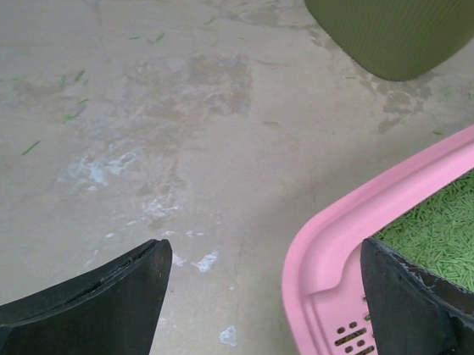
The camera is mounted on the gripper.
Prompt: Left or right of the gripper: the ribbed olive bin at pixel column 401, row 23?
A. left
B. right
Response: B.

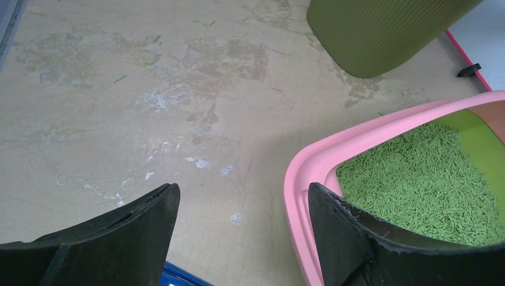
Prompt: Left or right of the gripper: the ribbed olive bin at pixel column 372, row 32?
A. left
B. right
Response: B.

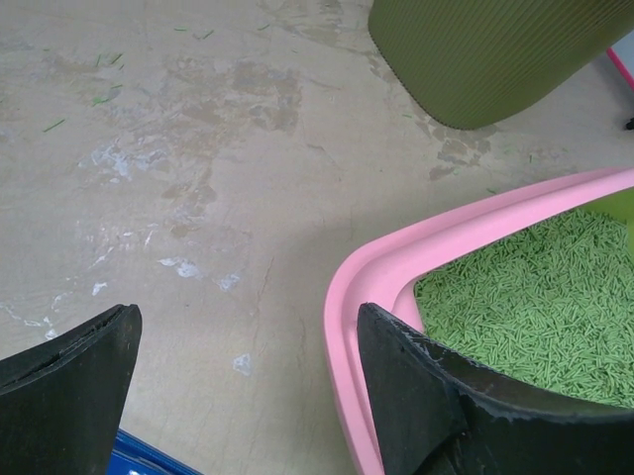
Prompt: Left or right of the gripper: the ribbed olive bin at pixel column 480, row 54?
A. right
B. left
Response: A.

